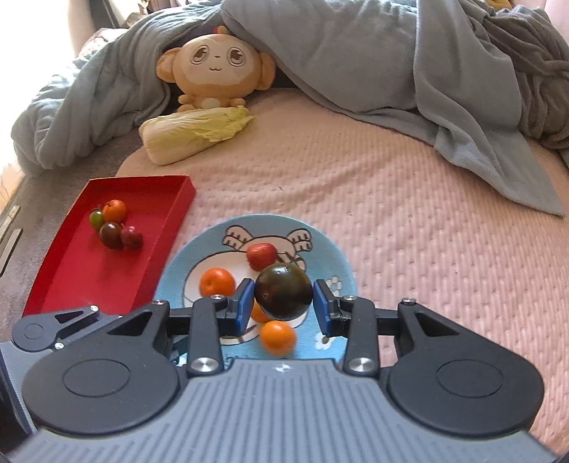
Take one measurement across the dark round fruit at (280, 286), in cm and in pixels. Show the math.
Physical size ≈ 3.2 cm
Edge pixels: (269, 265), (297, 318)
Size in the image = √((297 − 269)² + (318 − 265)²) = 60 px
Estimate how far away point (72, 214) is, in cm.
36.4
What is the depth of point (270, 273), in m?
0.14
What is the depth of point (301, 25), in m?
0.38
